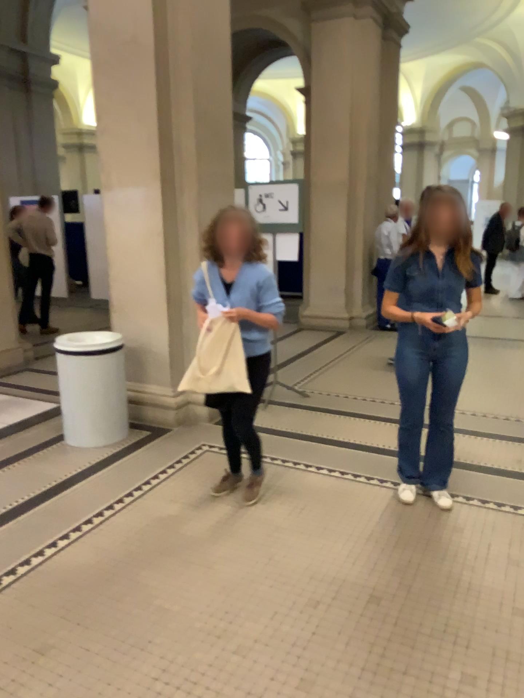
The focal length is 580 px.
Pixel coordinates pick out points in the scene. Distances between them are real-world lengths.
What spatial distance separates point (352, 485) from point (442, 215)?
1.59 m

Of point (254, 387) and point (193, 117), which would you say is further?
point (193, 117)

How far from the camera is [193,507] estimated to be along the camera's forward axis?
3090mm

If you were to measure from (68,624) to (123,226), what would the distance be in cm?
281

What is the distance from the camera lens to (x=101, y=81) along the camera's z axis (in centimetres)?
405

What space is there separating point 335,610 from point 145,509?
123 centimetres

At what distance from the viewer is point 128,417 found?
437 centimetres

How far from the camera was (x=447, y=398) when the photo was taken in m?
3.04

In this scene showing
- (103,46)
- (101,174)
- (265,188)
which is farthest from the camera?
(265,188)

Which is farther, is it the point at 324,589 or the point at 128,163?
the point at 128,163

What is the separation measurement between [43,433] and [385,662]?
9.79ft

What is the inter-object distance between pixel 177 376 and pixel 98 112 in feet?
6.55

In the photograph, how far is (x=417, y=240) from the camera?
2879 millimetres

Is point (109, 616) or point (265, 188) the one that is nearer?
point (109, 616)

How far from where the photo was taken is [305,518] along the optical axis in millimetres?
2973

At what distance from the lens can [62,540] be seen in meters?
2.79

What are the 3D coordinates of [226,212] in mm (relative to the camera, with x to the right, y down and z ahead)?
(-178, -654, 2801)

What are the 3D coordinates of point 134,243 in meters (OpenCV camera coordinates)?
(-0.94, -0.76, 4.20)

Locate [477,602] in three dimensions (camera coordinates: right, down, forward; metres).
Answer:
(0.86, 1.03, 2.31)

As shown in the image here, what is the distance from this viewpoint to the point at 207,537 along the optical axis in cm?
280

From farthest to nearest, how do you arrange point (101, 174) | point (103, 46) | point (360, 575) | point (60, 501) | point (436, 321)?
point (101, 174) > point (103, 46) > point (60, 501) > point (436, 321) > point (360, 575)

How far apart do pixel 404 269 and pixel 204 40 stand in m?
2.33

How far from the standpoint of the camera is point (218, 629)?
218cm
